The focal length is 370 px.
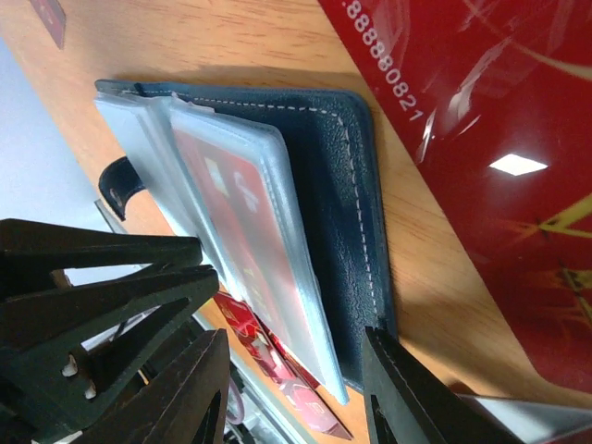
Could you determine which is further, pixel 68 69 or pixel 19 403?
pixel 68 69

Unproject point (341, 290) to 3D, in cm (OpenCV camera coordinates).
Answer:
(1.3, 1.9, 9.6)

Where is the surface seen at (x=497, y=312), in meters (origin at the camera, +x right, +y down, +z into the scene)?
(0.036, 0.017, 0.064)

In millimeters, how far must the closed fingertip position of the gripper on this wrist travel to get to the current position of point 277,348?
111

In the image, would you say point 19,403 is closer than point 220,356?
No

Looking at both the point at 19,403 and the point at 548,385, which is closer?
the point at 548,385

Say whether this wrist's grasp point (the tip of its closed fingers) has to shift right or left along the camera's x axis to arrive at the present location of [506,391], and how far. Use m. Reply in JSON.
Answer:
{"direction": "right", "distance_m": 0.043}

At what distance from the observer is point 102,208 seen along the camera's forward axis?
2.070ft

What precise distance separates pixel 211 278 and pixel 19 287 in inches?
2.86

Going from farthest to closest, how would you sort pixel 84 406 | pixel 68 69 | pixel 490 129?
pixel 68 69 → pixel 84 406 → pixel 490 129

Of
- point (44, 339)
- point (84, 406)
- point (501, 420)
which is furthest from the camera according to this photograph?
point (84, 406)

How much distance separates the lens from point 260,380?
1.065ft

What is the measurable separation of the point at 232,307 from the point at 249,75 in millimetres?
180

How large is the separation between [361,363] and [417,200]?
0.220 feet

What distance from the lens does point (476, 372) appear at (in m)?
0.08

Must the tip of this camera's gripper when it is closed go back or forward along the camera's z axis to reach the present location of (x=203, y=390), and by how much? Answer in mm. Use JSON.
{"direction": "back", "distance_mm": 19}

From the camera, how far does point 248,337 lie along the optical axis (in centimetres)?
24.5

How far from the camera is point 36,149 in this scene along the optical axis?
52.8 cm

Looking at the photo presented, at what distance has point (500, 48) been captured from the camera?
0.04 metres

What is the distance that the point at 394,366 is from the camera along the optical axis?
0.236ft

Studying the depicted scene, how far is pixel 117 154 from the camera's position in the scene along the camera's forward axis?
255mm

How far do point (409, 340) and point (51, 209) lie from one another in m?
0.65

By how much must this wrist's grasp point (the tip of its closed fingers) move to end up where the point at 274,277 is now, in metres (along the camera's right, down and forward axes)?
(-0.006, -0.017, 0.010)

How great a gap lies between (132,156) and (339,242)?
0.12 m

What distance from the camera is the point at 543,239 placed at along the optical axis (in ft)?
0.16

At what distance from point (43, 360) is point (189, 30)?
0.350 ft

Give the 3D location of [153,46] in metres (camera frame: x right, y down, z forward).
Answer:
(-0.044, -0.054, 0.114)
